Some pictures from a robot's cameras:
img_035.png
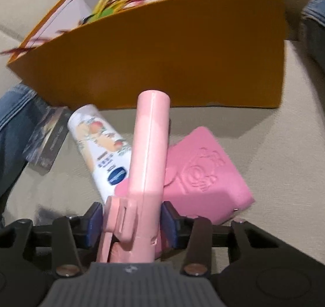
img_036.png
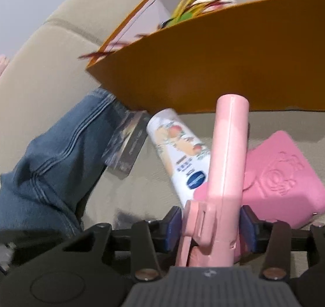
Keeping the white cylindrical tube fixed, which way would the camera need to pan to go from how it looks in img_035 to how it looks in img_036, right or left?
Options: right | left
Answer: left
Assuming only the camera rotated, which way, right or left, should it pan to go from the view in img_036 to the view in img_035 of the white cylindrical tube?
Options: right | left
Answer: right
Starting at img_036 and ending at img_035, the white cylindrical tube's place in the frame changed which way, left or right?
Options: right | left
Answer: left
